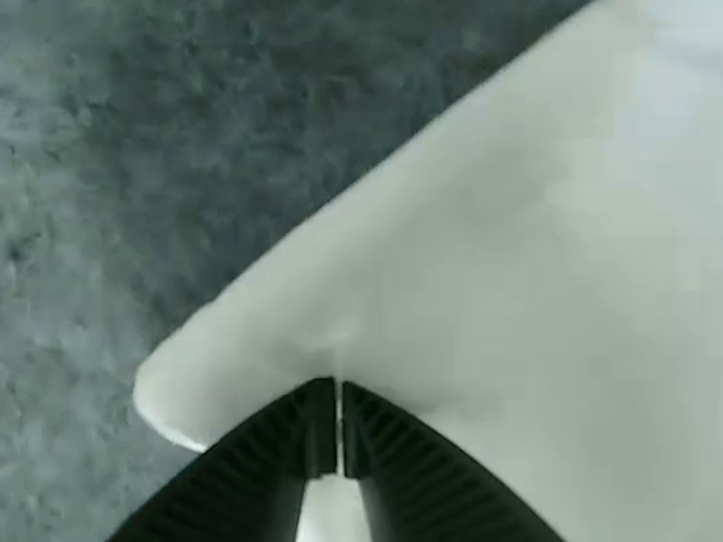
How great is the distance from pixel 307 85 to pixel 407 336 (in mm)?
49

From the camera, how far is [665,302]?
11.8 cm

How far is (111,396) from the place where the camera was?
12.6 cm

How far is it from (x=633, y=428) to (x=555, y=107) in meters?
0.065

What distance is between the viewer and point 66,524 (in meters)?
0.136

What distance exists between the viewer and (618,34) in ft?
0.338

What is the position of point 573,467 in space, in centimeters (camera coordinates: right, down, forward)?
(4.3, 4.0, 12.4)

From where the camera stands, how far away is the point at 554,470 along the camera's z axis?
124mm

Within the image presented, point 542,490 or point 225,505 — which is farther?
point 542,490

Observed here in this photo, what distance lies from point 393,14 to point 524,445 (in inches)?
3.32

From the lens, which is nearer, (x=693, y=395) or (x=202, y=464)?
(x=202, y=464)

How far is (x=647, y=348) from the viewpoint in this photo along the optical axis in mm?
119

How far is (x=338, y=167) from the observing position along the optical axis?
111mm

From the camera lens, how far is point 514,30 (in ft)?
0.339

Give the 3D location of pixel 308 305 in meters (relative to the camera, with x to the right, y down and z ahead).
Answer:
(-0.010, 0.006, 0.114)

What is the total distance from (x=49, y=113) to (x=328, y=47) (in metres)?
0.050

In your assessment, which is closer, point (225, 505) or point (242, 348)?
point (225, 505)

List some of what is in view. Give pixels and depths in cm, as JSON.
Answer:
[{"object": "white shirt", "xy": [523, 265], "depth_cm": 11.2}]
